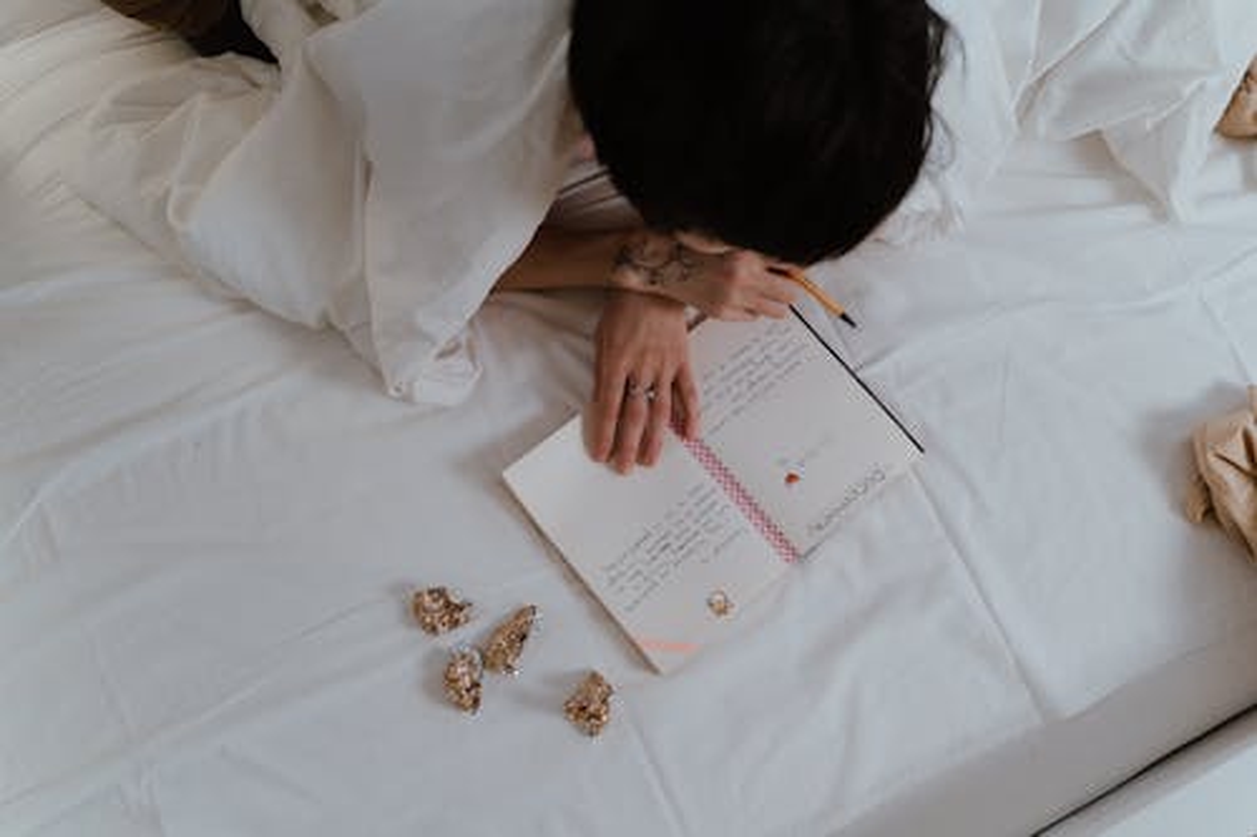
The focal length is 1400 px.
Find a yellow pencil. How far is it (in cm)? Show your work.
Position in the image: (815, 292)
Opposite edges: (775, 267), (856, 325)
Size in pixels = √((856 − 775)² + (325 − 267)²) = 100 px
True size ≈ 8.1 cm
Distance from the camera = focal length × true size ÷ size in pixels = 1400 × 8.1 ÷ 100 = 113.4 cm
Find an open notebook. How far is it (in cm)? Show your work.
Position in the image: (717, 486)
Opposite edges: (581, 576), (863, 385)
Size in pixels = √((863 − 581)² + (576 − 385)²) = 341 px
True size ≈ 26.7 cm
Distance from the camera = focal length × true size ÷ size in pixels = 1400 × 26.7 ÷ 341 = 109.6 cm
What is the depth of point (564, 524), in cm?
107.6
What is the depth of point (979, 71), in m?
1.071
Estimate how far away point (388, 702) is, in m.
1.032
